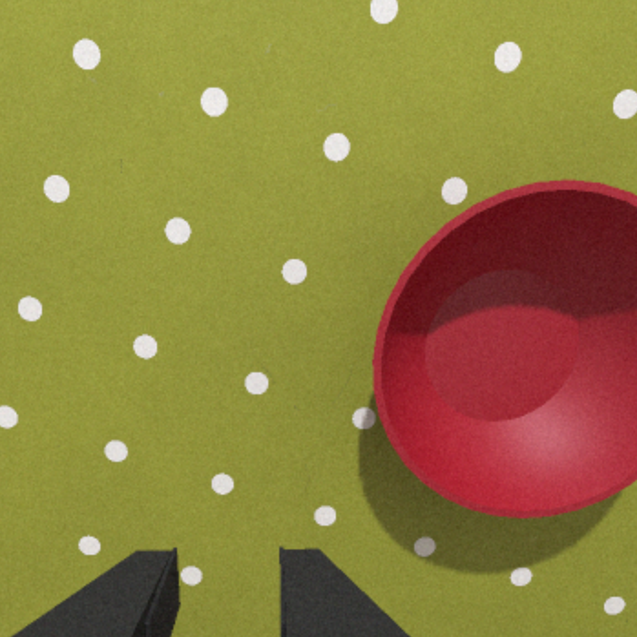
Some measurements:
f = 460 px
From the lens, the bowl at pixel (x=544, y=349) is about 20 centimetres away.
The range from the camera to pixel (x=252, y=316) is 20 centimetres.
By my estimate, pixel (x=316, y=114) is 19 centimetres from the camera.
